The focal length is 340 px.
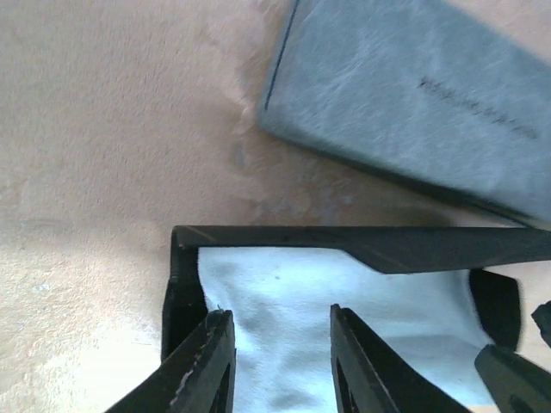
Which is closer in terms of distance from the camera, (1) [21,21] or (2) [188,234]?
(2) [188,234]

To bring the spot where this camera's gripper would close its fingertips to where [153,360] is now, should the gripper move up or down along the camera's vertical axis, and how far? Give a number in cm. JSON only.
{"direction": "down", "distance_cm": 3.0}

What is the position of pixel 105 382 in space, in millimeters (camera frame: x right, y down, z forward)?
(-69, 70, 134)

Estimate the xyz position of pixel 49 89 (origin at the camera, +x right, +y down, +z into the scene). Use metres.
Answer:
(-0.079, -0.041, 0.116)

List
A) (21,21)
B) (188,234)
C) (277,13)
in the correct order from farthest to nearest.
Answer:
(277,13)
(21,21)
(188,234)

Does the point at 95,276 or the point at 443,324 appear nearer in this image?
the point at 95,276

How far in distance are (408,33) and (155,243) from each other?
4.81 inches

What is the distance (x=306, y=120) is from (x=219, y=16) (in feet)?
0.195

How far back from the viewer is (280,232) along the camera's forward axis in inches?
4.01

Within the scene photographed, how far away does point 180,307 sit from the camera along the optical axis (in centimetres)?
12.2

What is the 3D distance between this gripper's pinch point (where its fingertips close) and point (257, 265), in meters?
0.037

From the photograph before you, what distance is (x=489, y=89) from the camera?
132 millimetres

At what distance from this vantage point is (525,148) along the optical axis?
14.2 centimetres

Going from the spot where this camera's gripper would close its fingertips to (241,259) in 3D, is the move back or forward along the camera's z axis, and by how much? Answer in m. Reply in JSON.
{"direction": "forward", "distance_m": 0.032}

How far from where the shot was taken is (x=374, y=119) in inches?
4.64

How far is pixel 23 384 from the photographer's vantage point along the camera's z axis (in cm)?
12.5

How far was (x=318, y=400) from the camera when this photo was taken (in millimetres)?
126

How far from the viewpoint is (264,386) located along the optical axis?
12.2 cm

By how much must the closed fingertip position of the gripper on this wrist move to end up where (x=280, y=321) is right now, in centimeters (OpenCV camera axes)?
(0.0, 1.0, 3.4)

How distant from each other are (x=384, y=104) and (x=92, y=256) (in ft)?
0.399

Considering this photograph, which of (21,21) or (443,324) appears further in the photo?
(443,324)

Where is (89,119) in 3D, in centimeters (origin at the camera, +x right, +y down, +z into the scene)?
(-6.8, -3.2, 12.1)

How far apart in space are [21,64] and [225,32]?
2.84 inches

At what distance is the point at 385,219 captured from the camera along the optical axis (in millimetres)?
165

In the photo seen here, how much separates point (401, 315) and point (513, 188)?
0.073 m

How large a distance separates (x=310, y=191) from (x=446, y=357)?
9.3 cm

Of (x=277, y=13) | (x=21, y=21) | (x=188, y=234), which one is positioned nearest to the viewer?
(x=188, y=234)
